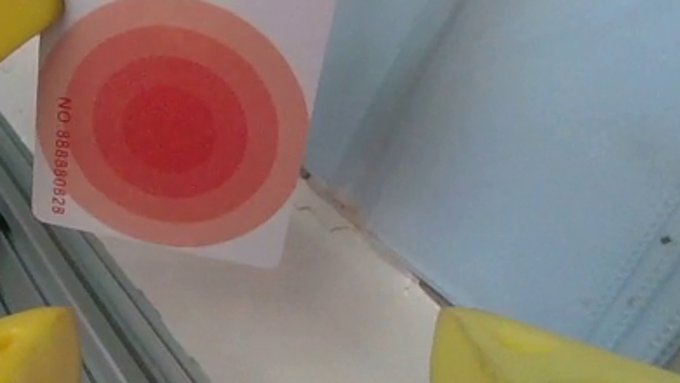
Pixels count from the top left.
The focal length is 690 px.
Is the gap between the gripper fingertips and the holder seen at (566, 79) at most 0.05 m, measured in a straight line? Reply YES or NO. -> NO
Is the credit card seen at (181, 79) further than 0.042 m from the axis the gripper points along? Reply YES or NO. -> NO
